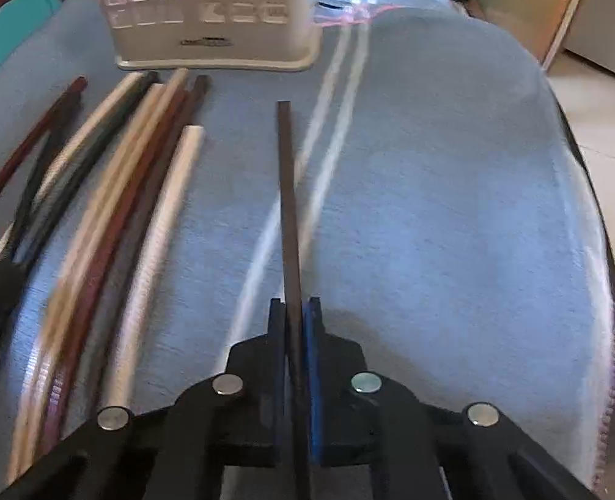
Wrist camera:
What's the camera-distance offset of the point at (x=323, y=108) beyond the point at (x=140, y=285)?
5 centimeters farther.
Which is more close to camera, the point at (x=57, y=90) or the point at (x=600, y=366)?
The point at (x=600, y=366), I think.
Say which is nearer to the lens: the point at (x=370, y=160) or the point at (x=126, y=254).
The point at (x=126, y=254) is nearer the lens.
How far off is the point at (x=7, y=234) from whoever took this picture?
Its depth is about 14 centimeters.
